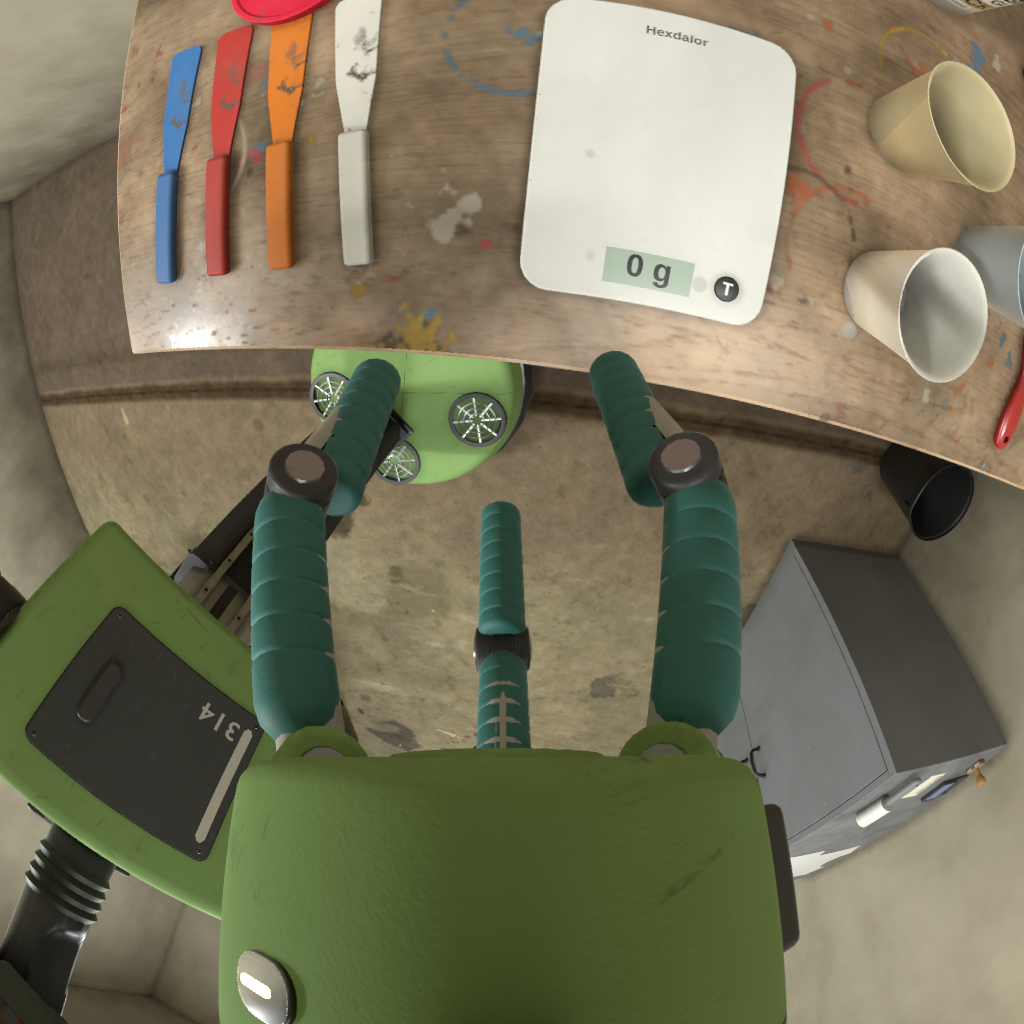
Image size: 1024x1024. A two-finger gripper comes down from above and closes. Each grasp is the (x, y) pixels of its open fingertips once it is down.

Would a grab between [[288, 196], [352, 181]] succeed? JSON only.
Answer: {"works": false, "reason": "finger_hits_object"}

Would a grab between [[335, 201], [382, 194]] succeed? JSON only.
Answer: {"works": true}

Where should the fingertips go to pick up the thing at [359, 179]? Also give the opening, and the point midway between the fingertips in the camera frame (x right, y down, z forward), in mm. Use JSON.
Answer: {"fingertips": [[331, 169], [384, 160]], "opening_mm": 42, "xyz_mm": [-110, -247, 249]}

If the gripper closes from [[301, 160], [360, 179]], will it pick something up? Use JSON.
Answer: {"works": false, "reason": "misses"}

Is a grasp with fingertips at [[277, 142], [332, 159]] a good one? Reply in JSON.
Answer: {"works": false, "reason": "slips"}

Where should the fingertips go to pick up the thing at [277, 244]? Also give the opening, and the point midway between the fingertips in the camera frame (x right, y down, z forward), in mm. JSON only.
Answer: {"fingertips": [[261, 205], [306, 196]], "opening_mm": 43, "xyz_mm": [-174, -237, 265]}

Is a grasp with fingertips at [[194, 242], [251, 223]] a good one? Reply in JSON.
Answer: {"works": true}

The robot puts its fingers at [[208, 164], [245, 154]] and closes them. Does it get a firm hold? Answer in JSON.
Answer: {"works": false, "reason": "off_balance"}

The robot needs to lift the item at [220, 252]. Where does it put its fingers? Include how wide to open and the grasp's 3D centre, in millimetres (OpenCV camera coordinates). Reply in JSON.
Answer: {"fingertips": [[196, 220], [247, 221]], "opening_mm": 59, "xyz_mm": [-239, -240, 272]}

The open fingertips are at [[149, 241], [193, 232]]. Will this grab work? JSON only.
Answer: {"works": true}

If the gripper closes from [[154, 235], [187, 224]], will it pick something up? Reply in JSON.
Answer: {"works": true}

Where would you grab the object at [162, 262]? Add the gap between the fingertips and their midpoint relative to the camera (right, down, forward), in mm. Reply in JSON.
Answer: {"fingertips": [[152, 229], [188, 227]], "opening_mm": 50, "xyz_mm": [-303, -252, 273]}

